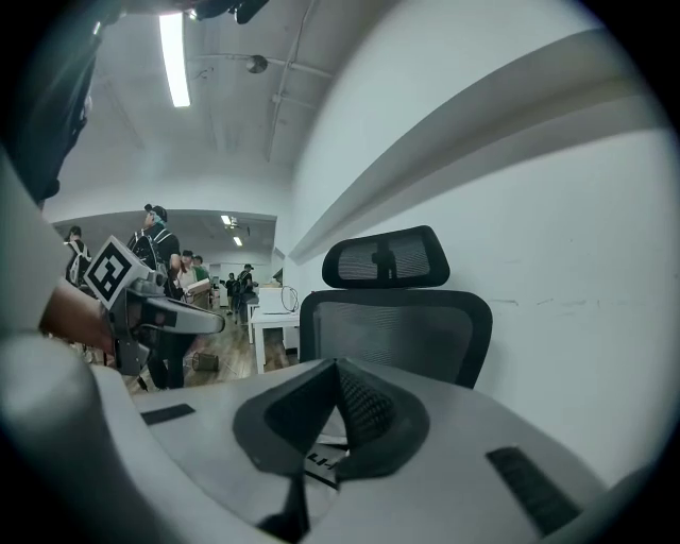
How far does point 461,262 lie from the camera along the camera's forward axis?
1.299 feet

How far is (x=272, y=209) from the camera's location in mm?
2076

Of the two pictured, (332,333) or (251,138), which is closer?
(332,333)

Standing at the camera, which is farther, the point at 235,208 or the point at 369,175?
the point at 235,208

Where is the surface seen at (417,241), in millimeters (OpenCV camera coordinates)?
(188, -79, 370)

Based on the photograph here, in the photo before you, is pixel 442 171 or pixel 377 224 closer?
pixel 442 171

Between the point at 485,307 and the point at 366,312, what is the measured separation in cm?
29.0

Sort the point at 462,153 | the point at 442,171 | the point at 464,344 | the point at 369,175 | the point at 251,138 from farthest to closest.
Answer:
the point at 251,138, the point at 369,175, the point at 442,171, the point at 462,153, the point at 464,344

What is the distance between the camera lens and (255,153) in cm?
200.7

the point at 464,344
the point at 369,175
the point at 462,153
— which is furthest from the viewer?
the point at 369,175

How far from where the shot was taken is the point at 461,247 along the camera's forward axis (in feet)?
1.29

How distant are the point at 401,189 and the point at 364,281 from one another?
1.422 feet

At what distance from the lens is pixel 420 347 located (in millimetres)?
342

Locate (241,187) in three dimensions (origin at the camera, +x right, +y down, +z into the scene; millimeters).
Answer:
(-1404, -1221, 1902)

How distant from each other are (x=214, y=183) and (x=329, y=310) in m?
2.56

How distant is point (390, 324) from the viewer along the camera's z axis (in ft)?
1.30

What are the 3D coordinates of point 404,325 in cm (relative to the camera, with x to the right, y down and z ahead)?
(15.9, 13.1, 37.7)

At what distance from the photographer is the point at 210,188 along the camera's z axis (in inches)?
67.35

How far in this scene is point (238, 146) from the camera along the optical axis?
1.84 m

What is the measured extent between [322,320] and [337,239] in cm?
72.2

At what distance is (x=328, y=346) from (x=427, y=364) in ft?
0.93

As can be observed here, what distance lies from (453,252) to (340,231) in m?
0.77

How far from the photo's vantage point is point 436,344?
0.32m
